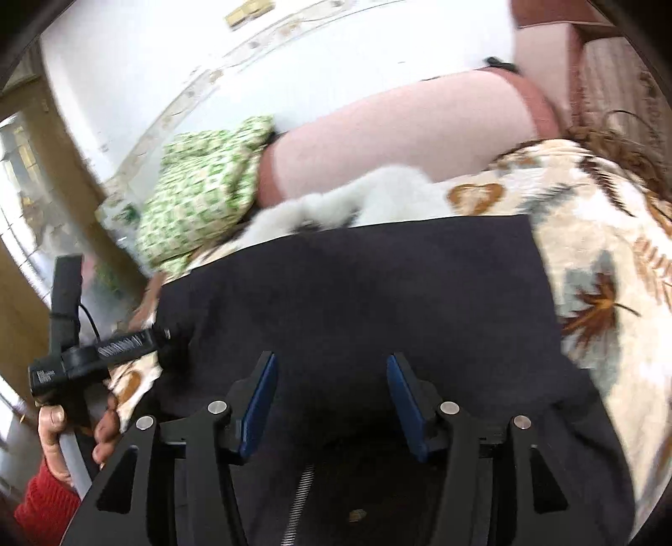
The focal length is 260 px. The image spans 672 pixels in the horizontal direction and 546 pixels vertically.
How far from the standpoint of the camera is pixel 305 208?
1.333ft

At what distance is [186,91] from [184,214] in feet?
1.861

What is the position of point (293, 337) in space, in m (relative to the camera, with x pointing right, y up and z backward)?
(-0.029, -0.036, -0.194)

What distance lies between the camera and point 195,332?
0.751 ft

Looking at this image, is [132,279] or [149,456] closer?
[149,456]

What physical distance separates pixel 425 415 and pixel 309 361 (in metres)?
0.118

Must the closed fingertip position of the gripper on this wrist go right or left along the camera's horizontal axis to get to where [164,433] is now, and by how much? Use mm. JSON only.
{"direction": "left", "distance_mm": 55}

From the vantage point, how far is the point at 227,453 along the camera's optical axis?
0.060m

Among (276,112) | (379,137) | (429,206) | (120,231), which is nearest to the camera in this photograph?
(429,206)

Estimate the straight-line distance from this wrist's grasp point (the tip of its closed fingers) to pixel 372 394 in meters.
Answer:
0.056

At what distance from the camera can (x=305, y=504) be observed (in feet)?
0.478

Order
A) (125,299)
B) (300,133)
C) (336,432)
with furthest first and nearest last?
(125,299) > (300,133) > (336,432)

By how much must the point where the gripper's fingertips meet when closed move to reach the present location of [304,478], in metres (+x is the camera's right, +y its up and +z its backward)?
(-0.023, -0.115, -0.037)

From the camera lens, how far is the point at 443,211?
0.892ft

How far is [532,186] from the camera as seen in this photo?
0.313 meters

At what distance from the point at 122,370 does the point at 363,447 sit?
65.3 cm

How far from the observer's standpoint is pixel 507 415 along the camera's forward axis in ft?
0.393

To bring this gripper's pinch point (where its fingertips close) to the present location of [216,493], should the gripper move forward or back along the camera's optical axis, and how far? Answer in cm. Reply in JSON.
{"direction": "back", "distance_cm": 8.9}

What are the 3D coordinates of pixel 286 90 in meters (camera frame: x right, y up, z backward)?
(-0.145, 0.637, -0.636)

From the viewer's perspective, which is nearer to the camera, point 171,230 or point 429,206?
point 429,206

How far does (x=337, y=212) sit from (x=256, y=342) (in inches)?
9.71

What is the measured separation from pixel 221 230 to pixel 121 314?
0.801 m

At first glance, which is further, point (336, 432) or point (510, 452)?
point (336, 432)

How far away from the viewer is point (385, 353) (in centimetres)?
16.8

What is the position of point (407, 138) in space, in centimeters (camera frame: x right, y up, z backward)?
(15.8, 31.8, -46.0)

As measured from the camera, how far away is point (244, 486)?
164mm

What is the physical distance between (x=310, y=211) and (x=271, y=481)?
0.369m
